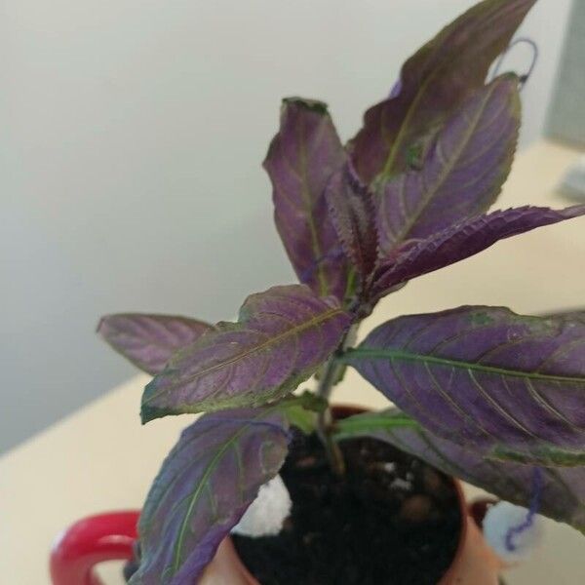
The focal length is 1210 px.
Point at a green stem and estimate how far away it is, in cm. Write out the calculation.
Position in the image: (327, 412)
Opposite edges: (332, 469), (354, 325)
Apparent span = sqrt((354 - 332)^2 + (469 - 325)^2) = 146 px
True span: about 6.4 cm
Distance = focal length * true span / apparent span = 1210 * 6.4 / 146 = 53.0 cm
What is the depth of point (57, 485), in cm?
70.2
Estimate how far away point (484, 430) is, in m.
0.411
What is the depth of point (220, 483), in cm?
46.2
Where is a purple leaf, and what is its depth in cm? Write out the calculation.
Position in the image: (251, 355)
Opposite edges: (141, 411), (340, 308)
Apparent span = sqrt((340 - 141)^2 + (411 - 308)^2) = 224 px
True span: about 7.6 cm
Distance = focal length * true span / apparent span = 1210 * 7.6 / 224 = 41.1 cm
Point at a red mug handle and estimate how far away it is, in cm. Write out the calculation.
Position in the image: (93, 547)
Opposite edges: (51, 575), (138, 514)
Apparent span = sqrt((138 - 51)^2 + (575 - 514)^2) = 106 px
True span: about 4.8 cm
Distance = focal length * true span / apparent span = 1210 * 4.8 / 106 = 54.8 cm
